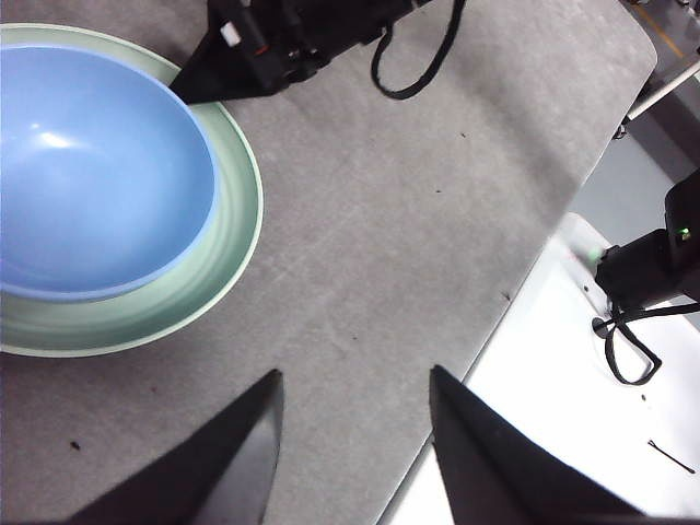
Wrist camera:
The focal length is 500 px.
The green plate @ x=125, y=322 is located 7.3 in from the end effector's fingertips.
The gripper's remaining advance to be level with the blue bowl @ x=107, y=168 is 7.3 in.
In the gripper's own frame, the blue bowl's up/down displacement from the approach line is 0.8 in up.
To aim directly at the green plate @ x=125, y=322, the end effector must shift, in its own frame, down.
